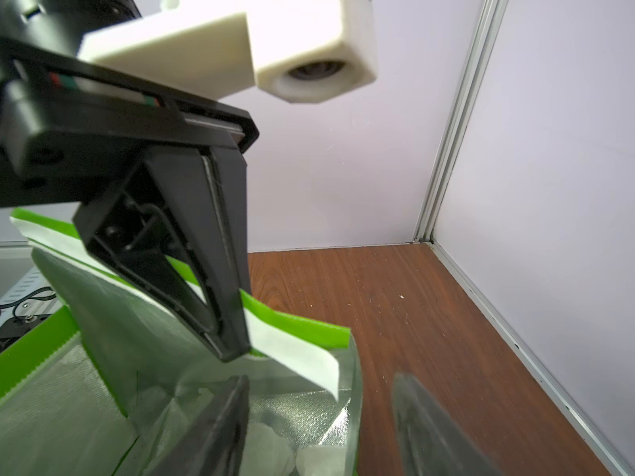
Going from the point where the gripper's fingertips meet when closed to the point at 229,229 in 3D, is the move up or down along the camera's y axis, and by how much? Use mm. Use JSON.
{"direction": "up", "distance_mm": 54}

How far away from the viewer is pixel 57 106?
2.65 inches

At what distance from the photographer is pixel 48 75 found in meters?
0.069

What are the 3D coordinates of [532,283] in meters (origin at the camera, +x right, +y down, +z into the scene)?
(0.348, 0.068, 0.446)

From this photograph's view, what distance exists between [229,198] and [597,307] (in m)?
0.484

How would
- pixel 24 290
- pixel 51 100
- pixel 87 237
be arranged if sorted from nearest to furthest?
pixel 51 100 < pixel 87 237 < pixel 24 290

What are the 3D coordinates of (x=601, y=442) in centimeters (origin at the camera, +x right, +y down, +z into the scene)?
(35.0, 23.7, 34.1)

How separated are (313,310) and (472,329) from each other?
0.281m

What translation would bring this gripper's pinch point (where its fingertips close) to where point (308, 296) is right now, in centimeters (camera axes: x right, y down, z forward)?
(-1.4, 5.6, 42.7)

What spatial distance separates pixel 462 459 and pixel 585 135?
0.482m

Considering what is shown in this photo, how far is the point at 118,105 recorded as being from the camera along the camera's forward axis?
82 millimetres

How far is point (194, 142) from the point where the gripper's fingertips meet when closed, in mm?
98

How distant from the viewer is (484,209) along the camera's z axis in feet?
1.767

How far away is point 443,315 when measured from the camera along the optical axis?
0.500m

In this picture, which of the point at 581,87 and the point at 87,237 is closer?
the point at 87,237

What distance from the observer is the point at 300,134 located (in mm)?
537

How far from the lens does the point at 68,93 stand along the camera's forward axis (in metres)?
0.071

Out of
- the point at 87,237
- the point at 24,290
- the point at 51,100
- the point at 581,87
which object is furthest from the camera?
the point at 24,290

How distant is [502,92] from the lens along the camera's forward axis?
49.1 centimetres

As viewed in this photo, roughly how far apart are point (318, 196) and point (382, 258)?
0.204m

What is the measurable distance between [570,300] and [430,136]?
0.369 m

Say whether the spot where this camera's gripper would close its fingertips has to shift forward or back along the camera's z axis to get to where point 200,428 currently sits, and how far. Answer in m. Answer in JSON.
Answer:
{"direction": "back", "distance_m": 0.025}

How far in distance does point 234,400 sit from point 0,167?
0.317 feet

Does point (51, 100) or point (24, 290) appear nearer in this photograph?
point (51, 100)

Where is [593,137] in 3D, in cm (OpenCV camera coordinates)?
(35.9, -12.3, 35.9)

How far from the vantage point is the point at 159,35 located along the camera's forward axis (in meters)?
0.080

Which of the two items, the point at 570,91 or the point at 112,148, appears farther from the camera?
the point at 570,91
